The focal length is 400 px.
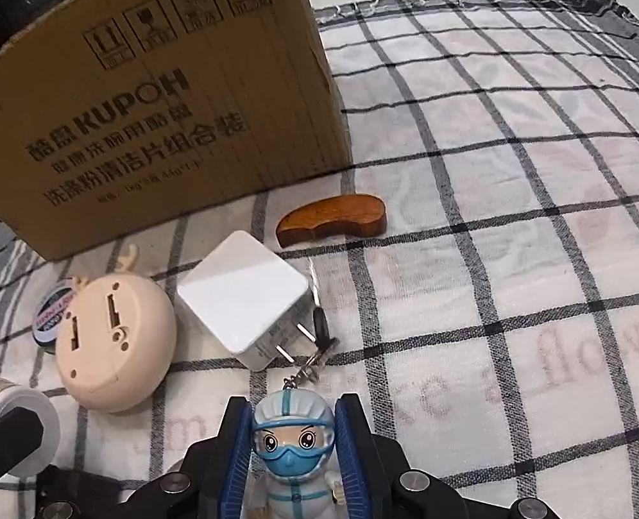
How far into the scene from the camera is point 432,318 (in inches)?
6.46

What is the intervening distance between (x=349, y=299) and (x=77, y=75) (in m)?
0.167

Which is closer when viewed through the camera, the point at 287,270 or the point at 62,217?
the point at 287,270

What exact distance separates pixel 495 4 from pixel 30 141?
18.37 inches

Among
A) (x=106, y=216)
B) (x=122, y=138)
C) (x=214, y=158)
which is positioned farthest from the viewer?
(x=106, y=216)

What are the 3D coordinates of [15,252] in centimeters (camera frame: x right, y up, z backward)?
(-27.9, 1.5, -28.6)

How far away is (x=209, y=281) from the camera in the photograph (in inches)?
6.87

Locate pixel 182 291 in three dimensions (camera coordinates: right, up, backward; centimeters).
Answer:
(-6.3, -1.4, -17.6)

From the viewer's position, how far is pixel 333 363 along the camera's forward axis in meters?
0.162

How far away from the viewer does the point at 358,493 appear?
7.5 centimetres

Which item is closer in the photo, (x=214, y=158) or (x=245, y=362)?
(x=245, y=362)

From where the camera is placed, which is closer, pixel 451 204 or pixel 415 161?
pixel 451 204

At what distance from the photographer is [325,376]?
0.524 ft

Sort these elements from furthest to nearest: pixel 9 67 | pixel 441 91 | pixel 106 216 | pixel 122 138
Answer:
1. pixel 441 91
2. pixel 106 216
3. pixel 122 138
4. pixel 9 67

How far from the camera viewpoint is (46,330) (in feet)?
0.629

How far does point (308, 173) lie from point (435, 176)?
0.072 metres

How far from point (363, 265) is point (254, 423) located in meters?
0.102

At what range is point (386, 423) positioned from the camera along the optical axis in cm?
14.2

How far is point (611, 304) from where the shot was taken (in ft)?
0.477

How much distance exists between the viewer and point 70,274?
9.54 inches

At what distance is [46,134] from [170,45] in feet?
0.279

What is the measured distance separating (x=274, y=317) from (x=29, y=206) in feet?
0.601

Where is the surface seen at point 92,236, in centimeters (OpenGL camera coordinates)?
(-15.3, 1.9, -23.8)
